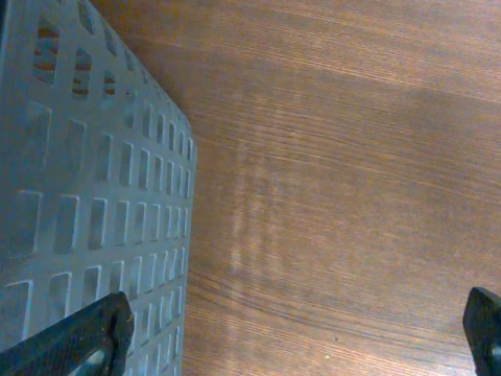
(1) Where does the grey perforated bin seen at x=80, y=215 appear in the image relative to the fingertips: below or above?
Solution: above
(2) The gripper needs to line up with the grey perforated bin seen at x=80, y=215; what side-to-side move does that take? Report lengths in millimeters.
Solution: 108 left
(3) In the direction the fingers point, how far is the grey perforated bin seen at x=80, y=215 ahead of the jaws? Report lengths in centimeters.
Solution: 7.2
